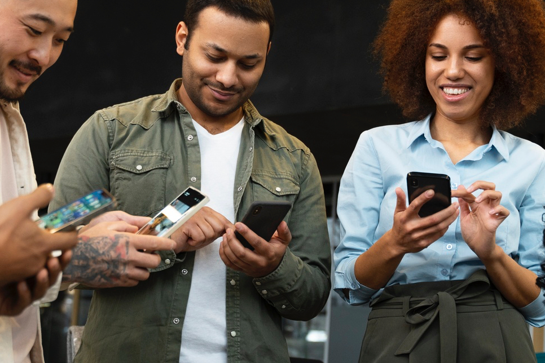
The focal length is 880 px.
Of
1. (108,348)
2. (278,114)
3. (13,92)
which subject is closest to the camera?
(13,92)

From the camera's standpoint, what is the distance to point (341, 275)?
216 centimetres

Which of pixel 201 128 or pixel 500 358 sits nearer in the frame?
pixel 500 358

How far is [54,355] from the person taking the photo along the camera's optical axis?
8.16 meters

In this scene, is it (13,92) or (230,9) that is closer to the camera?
(13,92)

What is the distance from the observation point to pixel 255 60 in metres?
2.24

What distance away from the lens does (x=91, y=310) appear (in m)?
2.29

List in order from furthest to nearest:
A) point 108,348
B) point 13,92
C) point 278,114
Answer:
point 278,114 → point 108,348 → point 13,92

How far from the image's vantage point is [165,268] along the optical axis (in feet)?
6.81

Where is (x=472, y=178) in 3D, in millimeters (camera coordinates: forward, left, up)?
(2193, -495, 7)

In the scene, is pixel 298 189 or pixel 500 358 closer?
pixel 500 358

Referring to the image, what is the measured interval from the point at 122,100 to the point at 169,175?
4551 millimetres

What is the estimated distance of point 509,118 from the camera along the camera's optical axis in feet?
7.75

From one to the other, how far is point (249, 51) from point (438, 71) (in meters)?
0.48

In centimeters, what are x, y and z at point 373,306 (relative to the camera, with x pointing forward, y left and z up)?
(211, -24, -30)

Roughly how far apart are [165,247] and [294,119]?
4.43 meters

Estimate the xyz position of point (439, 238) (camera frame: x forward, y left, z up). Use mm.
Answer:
(2055, -388, -134)

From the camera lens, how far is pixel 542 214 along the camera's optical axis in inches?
84.8

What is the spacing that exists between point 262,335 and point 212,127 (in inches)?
22.1

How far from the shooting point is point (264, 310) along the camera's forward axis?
7.12 feet

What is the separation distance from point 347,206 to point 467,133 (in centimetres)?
36

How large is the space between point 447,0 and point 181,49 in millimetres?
712

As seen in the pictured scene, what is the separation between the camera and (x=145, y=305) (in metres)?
2.06
